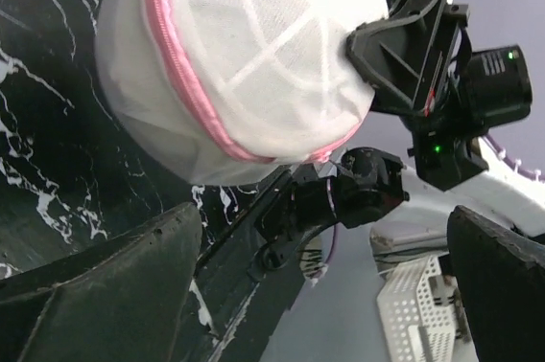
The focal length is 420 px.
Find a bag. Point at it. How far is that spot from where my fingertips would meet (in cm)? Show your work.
Where the fingertips would meet: pixel (322, 213), depth ≈ 14.9 cm
Bag: pixel (239, 97), depth ≈ 19.6 cm
Ahead = object depth − fingertip depth = 19.6 − 14.9 = 4.7 cm
Right of the fingertips ≈ -4.0 cm
Down from the fingertips ≈ -4.9 cm
Distance = √(ahead² + right² + down²) = √(4.7² + (-4.0)² + (-4.9)²) = 7.9 cm
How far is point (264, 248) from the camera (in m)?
0.469
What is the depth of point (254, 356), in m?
0.406
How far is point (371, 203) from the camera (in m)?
0.489
